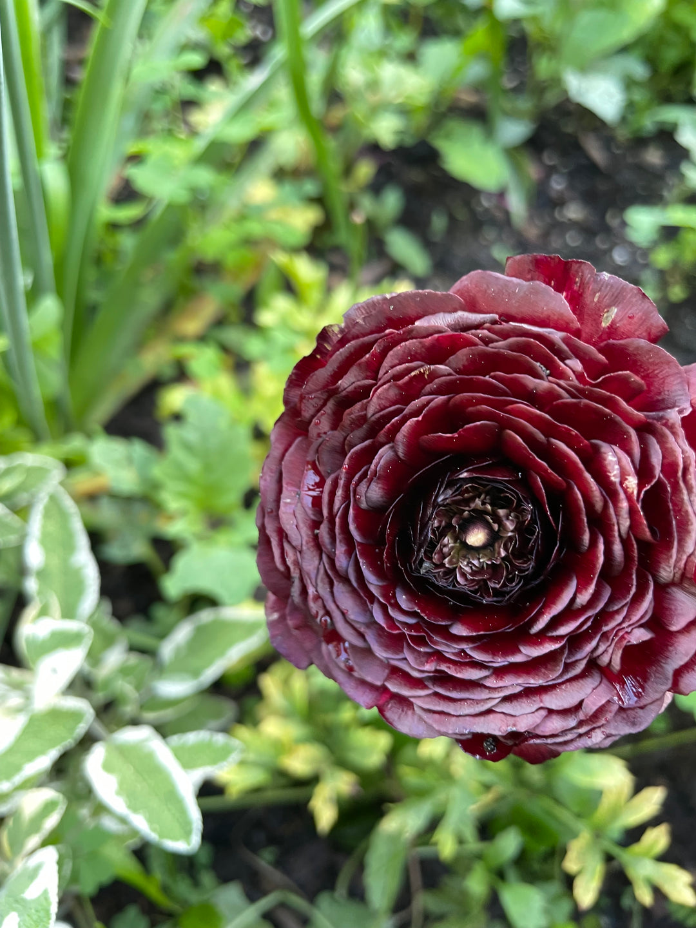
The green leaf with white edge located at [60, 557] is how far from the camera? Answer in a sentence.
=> The depth of the green leaf with white edge located at [60, 557] is 24.2cm.
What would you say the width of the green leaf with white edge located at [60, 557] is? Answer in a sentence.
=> Measured across, the green leaf with white edge located at [60, 557] comes to 1.6cm.
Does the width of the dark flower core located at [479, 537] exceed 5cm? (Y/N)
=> N.
